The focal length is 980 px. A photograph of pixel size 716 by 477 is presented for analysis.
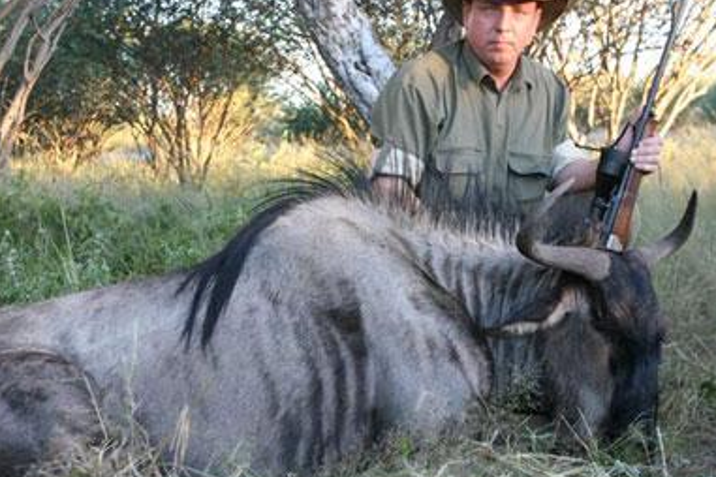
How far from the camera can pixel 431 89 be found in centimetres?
438

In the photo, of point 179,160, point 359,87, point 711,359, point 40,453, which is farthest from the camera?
point 179,160

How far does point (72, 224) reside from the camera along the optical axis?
233 inches

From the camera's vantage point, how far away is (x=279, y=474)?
117 inches

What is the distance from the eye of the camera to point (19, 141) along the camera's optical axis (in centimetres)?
1076

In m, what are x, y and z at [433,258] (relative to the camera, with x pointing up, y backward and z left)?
(-0.07, -3.48, -0.27)

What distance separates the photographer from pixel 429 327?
318 cm

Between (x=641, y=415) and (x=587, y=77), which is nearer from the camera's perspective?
(x=641, y=415)

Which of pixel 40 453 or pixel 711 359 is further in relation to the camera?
pixel 711 359

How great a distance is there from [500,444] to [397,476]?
1.83ft

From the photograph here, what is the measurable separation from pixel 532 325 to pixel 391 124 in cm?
143

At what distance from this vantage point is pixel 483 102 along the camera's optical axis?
4.44 m

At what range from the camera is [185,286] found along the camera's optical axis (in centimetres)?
322

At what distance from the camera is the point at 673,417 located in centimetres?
365

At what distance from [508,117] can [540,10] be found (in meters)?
0.66

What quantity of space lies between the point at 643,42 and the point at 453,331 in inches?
283

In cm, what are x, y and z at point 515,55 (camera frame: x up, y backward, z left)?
(81, -440, -70)

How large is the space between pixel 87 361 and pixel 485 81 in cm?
229

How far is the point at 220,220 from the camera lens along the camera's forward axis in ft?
20.1

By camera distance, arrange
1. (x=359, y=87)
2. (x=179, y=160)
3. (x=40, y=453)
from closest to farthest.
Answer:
(x=40, y=453) → (x=359, y=87) → (x=179, y=160)

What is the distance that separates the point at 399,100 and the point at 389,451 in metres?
1.85

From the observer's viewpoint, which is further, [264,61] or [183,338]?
[264,61]

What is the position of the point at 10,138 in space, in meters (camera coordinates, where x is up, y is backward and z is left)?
(0.56, -5.43, 1.93)
